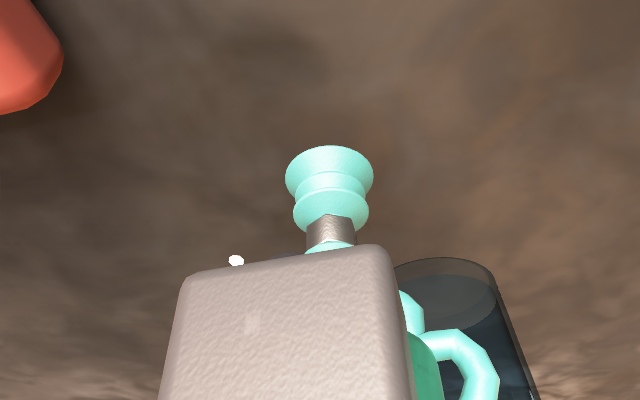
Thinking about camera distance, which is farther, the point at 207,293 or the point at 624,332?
the point at 624,332

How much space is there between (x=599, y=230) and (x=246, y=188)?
0.14 metres

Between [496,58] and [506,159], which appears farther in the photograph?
[506,159]

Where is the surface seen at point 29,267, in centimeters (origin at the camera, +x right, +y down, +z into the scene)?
(-12.7, 2.9, 20.8)

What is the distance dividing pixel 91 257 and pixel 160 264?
2.8 centimetres

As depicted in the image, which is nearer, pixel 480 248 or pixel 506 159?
pixel 506 159

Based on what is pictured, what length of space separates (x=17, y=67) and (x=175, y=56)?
3.9cm

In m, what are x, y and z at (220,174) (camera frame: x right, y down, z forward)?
(-0.035, -0.009, 0.169)

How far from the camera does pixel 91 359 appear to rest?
0.912ft

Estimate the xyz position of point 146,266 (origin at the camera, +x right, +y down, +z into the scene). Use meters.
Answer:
(-0.076, 0.029, 0.209)

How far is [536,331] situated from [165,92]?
0.757ft

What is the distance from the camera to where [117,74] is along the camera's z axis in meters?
0.14

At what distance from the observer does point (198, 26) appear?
0.418 ft

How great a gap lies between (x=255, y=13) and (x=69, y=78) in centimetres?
5.9

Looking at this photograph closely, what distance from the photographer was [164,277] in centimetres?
21.6

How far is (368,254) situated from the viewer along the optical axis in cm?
6.5

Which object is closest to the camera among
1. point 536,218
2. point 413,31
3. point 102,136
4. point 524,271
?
point 413,31

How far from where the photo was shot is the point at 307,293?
0.208 feet

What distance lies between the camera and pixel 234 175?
16.9 cm

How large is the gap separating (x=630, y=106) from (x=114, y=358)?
0.918ft

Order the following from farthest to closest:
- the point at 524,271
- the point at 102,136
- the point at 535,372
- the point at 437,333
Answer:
the point at 535,372
the point at 524,271
the point at 102,136
the point at 437,333

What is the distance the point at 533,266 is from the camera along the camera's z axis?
0.709ft

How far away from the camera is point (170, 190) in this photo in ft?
0.57
